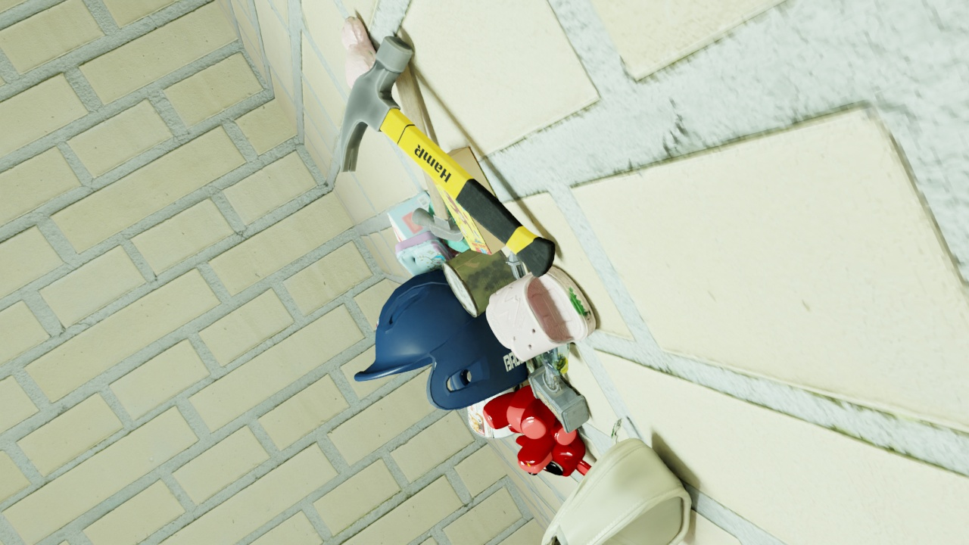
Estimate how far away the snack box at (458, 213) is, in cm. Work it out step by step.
Opposite edges: (448, 152), (500, 250)
Real size parallel to the image plane ~ 13.8 cm
Size in pixels = sqrt((500 - 448)**2 + (250 - 152)**2) = 111 px
Focal length ~ 690 px
Distance from the camera = focal length * real size / size in pixels = 690 * 13.8 / 111 = 85.8 cm
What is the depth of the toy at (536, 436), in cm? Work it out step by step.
Opposite edges: (503, 393), (569, 475)
Real size parallel to the image plane ~ 18.0 cm
Size in pixels = sqrt((569 - 503)**2 + (475 - 393)**2) = 105 px
Distance from the camera = focal length * real size / size in pixels = 690 * 18.0 / 105 = 118.3 cm
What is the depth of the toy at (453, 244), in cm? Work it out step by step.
Opposite edges: (433, 203), (461, 252)
Real size parallel to the image plane ~ 8.9 cm
Size in pixels = sqrt((461 - 433)**2 + (252 - 203)**2) = 56 px
Distance from the camera = focal length * real size / size in pixels = 690 * 8.9 / 56 = 109.7 cm
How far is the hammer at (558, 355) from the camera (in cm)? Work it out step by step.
Opposite edges: (510, 252), (566, 433)
Real size parallel to the image plane ~ 26.4 cm
Size in pixels = sqrt((566 - 510)**2 + (433 - 252)**2) = 189 px
Distance from the camera = focal length * real size / size in pixels = 690 * 26.4 / 189 = 96.4 cm
